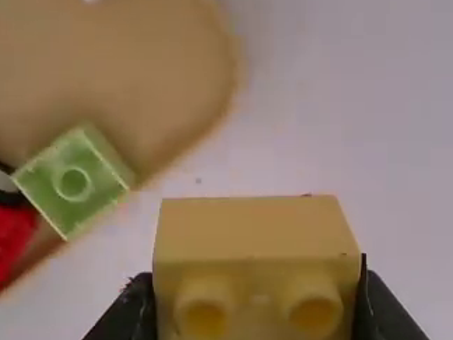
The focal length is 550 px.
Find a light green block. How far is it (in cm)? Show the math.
Position in the image: (72, 179)
Edges: (37, 208), (113, 148)
Apparent size = √((113 − 37)² + (208 − 148)²) = 97 px
Real size ≈ 3.5 cm
Distance = focal length × real size ÷ apparent size = 550 × 3.5 ÷ 97 = 19.8 cm
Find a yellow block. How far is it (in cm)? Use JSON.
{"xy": [255, 273], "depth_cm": 8.4}
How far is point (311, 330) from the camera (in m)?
0.086
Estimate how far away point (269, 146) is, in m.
0.230
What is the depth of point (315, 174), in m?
0.234
